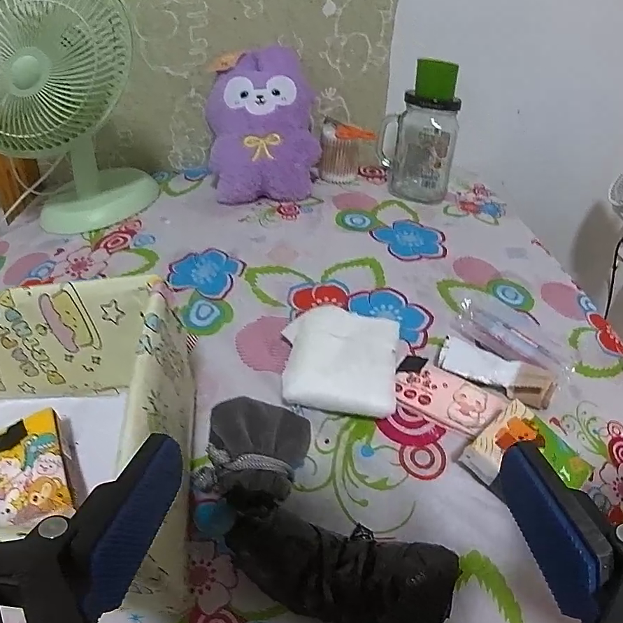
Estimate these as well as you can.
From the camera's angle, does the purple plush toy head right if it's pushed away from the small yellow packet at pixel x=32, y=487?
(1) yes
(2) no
(1)
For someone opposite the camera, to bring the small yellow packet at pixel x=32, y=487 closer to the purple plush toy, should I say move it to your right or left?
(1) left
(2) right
(1)
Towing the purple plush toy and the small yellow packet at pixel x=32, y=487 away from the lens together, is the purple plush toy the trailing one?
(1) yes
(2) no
(2)
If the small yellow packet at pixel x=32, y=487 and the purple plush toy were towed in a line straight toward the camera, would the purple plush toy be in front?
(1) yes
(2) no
(2)
